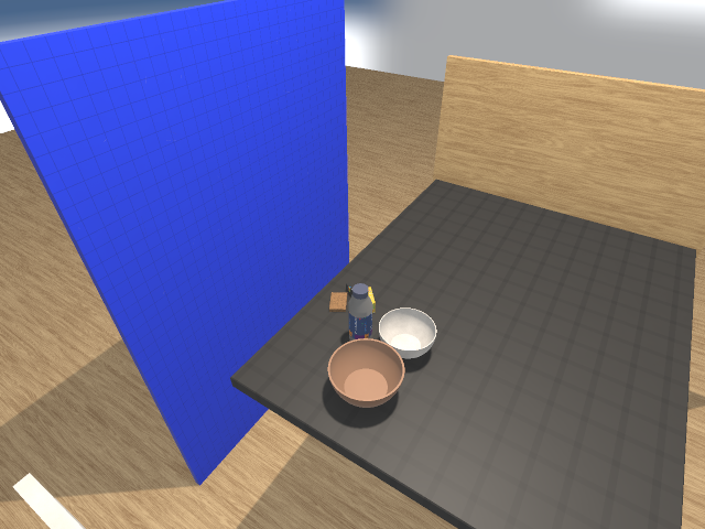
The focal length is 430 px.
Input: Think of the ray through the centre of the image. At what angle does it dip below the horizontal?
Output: 39°
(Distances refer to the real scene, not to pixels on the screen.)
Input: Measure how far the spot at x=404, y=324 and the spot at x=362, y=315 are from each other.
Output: 113 mm
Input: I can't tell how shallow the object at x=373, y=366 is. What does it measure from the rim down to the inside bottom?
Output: 54 mm
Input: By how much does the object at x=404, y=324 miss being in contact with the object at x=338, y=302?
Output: 106 mm
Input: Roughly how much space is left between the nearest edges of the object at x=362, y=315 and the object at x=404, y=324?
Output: 16 mm
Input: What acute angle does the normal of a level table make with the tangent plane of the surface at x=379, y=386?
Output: 90°
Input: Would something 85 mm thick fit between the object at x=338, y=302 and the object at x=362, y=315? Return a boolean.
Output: false
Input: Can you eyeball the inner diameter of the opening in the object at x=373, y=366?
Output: 126 mm
